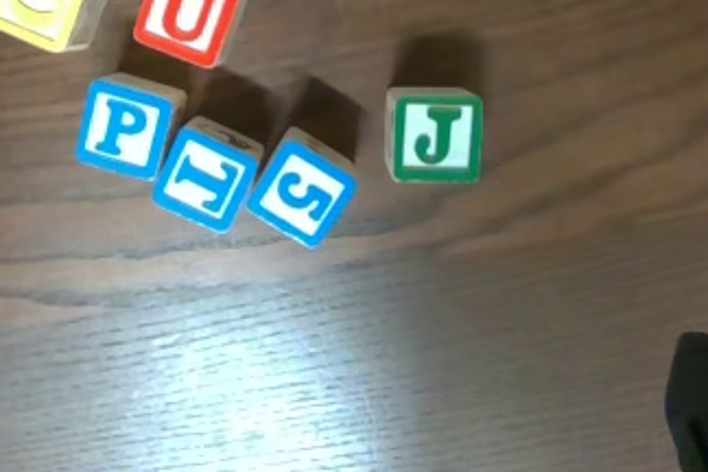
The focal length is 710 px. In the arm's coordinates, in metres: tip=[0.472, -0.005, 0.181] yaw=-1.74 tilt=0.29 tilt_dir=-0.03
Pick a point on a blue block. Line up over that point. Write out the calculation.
Blue block: at (307, 186)
Going straight down, the gripper lands at: (305, 190)
Offset right in the picture ≈ 0.001 m
Offset up in the picture ≈ 0.001 m
Picture right, in the arm's axes = (cos(yaw), sin(yaw)) = (cos(-1.74), sin(-1.74)) = (-0.168, -0.986)
Picture up, in the arm's axes = (-sin(yaw), cos(yaw)) = (0.986, -0.168)
Move = offset right × picture right + offset up × picture up = 0.001 × (-0.168, -0.986) + 0.001 × (0.986, -0.168) = (0.001, -0.001) m
Target = tip + move = (0.472, -0.005) + (0.001, -0.001) = (0.473, -0.006) m
Length of the move = √(0.001² + (-0.001)²) = 0.001 m
Lined up to begin with (within 0.02 m)? 0.001 < 0.02, so yes
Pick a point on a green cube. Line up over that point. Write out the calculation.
Green cube: at (433, 138)
Going straight down, the gripper lands at: (305, 190)
Offset right in the picture ≈ 0.044 m
Offset up in the picture ≈ 0.019 m
Picture right, in the arm's axes = (cos(yaw), sin(yaw)) = (cos(-1.74), sin(-1.74)) = (-0.168, -0.986)
Picture up, in the arm's axes = (-sin(yaw), cos(yaw)) = (0.986, -0.168)
Move = offset right × picture right + offset up × picture up = 0.044 × (-0.168, -0.986) + 0.019 × (0.986, -0.168) = (0.011, -0.047) m
Target = tip + move = (0.472, -0.005) + (0.011, -0.047) = (0.483, -0.052) m
Length of the move = √(0.011² + (-0.047)²) = 0.048 m
Lined up to begin with (within 0.02 m)? 0.048 ≥ 0.02, so no
